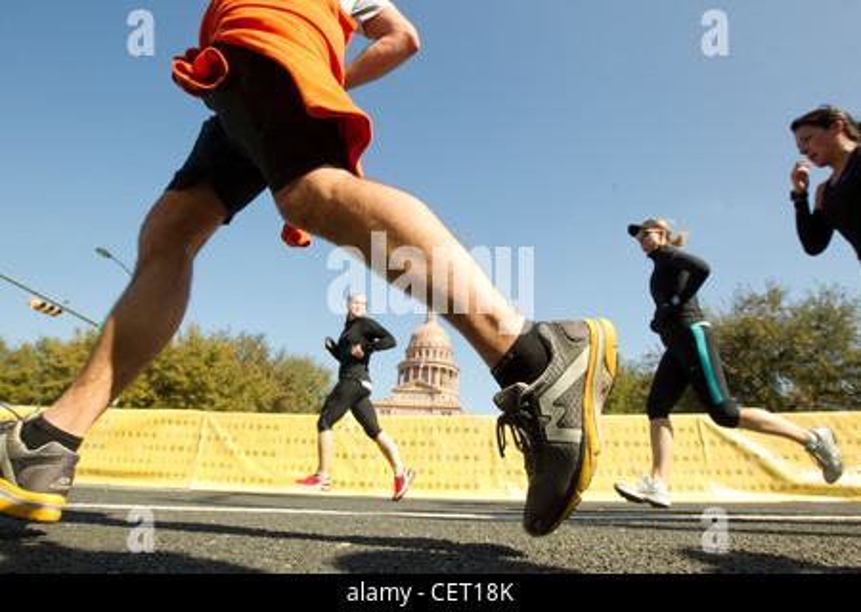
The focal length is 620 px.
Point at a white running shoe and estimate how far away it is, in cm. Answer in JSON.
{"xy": [825, 454], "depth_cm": 216.9}
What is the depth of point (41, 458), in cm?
115.5
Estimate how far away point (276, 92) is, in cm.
112.7
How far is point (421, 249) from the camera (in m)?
1.045
